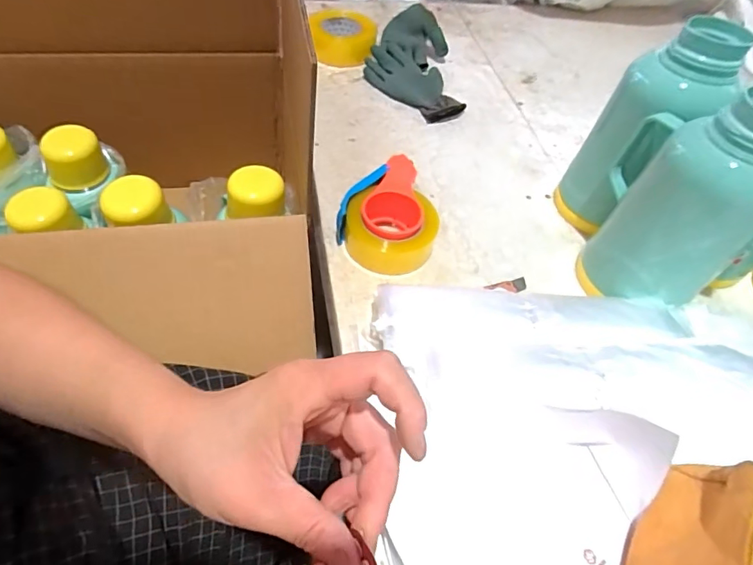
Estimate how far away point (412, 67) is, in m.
0.85
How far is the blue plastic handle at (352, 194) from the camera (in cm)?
63.9
